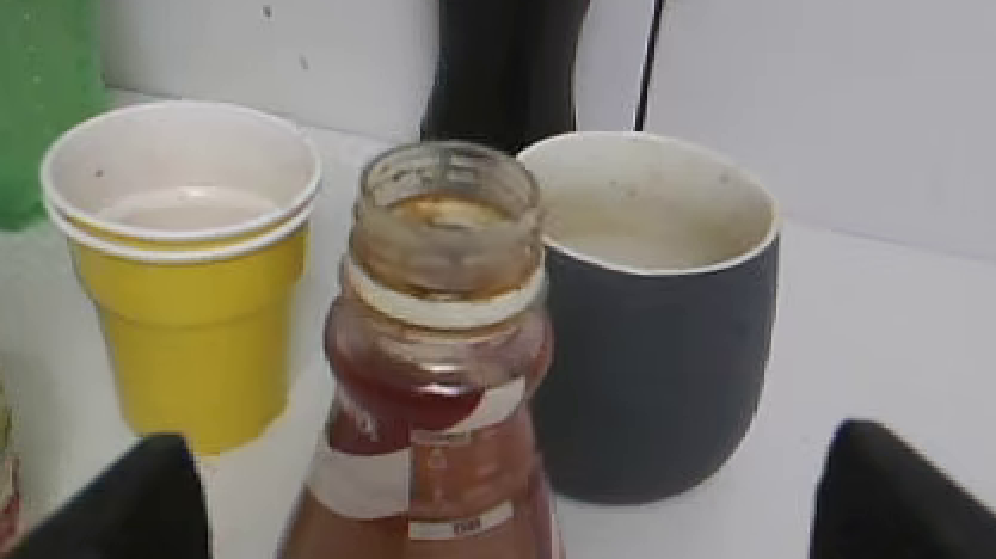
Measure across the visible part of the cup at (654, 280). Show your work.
True span ≈ 10.7 cm
Edges: (648, 133), (665, 499)
Apparent span = √((665 - 648)² + (499 - 133)²) = 366 px
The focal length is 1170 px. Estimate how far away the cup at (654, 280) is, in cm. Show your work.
Depth = focal length × true span / apparent span = 1170 × 10.7 / 366 = 34.2 cm
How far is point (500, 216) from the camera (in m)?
0.17
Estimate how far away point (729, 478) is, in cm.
34.7
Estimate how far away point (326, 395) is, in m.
0.36
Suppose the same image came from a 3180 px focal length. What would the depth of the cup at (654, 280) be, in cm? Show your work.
Depth = focal length × true span / apparent span = 3180 × 10.7 / 366 = 93.0 cm
